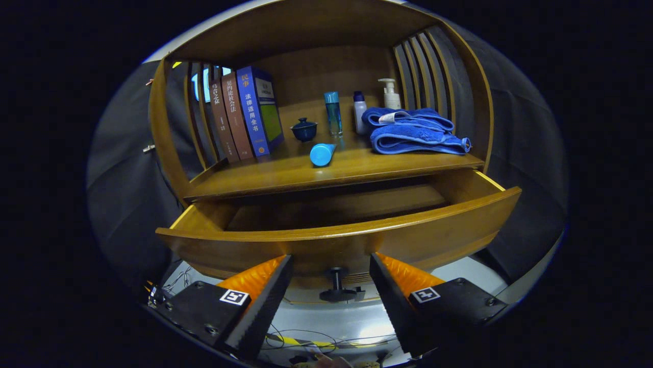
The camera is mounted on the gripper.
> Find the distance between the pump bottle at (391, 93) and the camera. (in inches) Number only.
13.8
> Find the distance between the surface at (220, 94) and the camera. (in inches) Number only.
10.2
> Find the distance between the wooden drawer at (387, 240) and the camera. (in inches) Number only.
4.6
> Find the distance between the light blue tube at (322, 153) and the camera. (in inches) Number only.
8.9
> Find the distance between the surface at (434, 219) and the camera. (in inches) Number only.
4.3
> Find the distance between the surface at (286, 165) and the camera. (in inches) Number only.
10.6
